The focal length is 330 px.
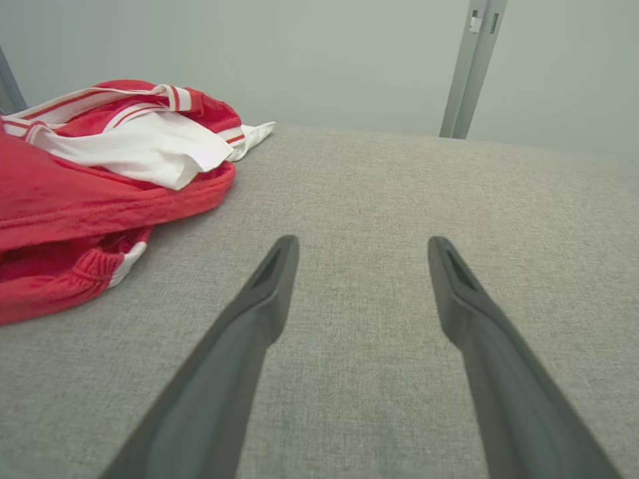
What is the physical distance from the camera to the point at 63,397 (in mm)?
165

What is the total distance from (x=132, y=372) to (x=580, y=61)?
0.769 m

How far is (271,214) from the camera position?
26.2cm

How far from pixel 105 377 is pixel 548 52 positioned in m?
0.743

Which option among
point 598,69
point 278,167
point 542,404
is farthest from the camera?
point 598,69

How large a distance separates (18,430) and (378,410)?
0.165 meters

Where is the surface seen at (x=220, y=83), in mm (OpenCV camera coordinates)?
(-191, -304, 642)

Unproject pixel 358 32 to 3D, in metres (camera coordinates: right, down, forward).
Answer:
(0.070, -0.373, 0.567)

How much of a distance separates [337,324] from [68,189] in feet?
0.564

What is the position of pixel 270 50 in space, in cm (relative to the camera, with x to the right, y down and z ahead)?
(-9.0, -34.9, 59.9)

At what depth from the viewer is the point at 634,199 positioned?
11.44 inches

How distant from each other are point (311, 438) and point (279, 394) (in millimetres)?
25

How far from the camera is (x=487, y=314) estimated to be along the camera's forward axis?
0.076 metres

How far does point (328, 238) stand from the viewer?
0.794 feet

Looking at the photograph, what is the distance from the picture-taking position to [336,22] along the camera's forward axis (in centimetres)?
56.0

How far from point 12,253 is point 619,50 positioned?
84.6 cm

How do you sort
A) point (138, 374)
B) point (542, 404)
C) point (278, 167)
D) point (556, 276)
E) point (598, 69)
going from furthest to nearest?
1. point (598, 69)
2. point (278, 167)
3. point (556, 276)
4. point (138, 374)
5. point (542, 404)

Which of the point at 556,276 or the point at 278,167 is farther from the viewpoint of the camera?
the point at 278,167

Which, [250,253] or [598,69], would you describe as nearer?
[250,253]

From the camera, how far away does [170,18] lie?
22.45 inches

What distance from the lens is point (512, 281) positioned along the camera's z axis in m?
0.212

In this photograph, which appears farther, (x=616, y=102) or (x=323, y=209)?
(x=616, y=102)

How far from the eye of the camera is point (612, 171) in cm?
33.7
